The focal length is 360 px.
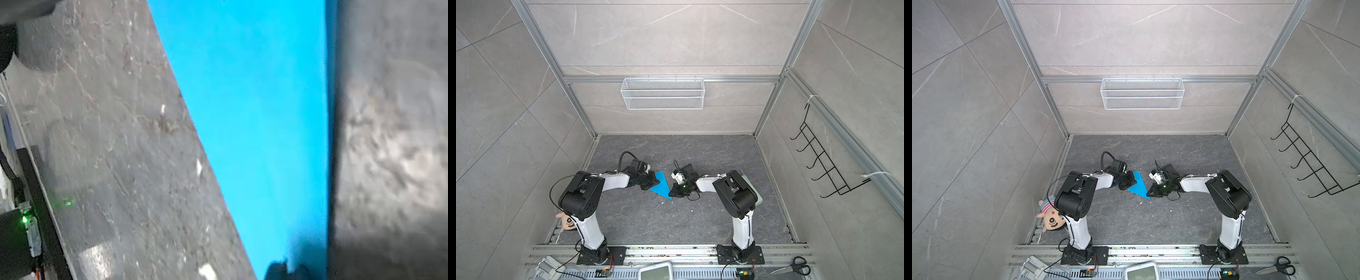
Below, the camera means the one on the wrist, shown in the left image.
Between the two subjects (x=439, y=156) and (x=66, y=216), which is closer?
(x=439, y=156)

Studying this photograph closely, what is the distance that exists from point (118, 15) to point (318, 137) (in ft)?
0.418

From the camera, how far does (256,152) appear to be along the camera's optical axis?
104 mm

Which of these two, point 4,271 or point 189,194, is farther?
point 4,271

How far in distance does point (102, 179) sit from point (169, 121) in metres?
0.106

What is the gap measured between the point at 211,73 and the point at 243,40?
0.067 ft

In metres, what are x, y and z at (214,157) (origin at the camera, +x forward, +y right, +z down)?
(0.124, -0.002, 0.005)

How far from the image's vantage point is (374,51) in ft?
0.219

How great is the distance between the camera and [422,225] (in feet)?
0.221

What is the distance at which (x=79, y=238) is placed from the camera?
0.321m

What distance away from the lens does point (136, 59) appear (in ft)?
0.548

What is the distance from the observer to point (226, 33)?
10.3 cm

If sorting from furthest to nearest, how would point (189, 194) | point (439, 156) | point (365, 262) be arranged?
point (189, 194), point (365, 262), point (439, 156)

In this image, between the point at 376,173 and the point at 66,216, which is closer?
the point at 376,173

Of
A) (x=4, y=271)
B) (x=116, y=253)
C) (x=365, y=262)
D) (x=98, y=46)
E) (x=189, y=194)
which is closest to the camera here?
(x=365, y=262)

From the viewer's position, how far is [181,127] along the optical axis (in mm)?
143

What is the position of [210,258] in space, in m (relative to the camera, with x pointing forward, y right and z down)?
(0.144, -0.003, 0.039)

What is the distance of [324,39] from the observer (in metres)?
0.073

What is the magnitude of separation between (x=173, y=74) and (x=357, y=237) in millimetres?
87

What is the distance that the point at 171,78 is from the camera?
14.2cm

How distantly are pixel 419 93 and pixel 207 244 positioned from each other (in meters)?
0.102

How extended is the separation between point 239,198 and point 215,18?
0.051 m

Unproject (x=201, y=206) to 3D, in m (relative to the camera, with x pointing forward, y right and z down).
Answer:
(0.142, -0.007, 0.021)
